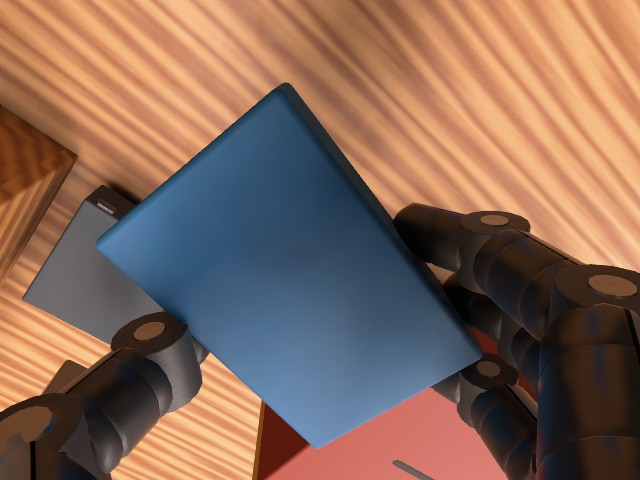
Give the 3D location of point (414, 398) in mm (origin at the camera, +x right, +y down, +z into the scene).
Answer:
(58, 97, 257)

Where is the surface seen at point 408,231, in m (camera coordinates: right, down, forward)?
(0.024, -0.002, 0.114)

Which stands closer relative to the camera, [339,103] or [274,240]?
[274,240]

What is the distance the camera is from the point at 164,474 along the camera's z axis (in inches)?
19.97

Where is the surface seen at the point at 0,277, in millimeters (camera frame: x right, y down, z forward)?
(-261, 31, 343)

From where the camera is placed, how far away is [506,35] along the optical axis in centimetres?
28.4

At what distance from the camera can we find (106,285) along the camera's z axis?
320mm

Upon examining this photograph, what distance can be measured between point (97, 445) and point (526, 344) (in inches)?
3.85

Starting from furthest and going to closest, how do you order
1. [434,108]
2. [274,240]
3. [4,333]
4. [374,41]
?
[4,333] > [434,108] > [374,41] > [274,240]

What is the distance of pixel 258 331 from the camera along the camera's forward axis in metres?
0.113

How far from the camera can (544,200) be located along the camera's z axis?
34.4cm

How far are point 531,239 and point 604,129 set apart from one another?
0.294 meters

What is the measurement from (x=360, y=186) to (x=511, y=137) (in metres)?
0.258

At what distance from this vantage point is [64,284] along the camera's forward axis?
1.045ft

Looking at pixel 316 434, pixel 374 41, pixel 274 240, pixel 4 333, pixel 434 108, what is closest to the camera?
pixel 274 240

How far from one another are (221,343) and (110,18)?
0.259 m

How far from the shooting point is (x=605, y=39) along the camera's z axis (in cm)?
28.7

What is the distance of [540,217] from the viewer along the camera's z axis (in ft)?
1.152

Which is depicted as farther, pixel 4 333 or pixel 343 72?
pixel 4 333

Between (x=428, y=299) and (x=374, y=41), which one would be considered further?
(x=374, y=41)

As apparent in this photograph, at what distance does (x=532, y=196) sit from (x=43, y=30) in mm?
375

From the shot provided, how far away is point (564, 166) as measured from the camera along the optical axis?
33.0 centimetres

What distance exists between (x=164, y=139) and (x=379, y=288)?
25.8 cm
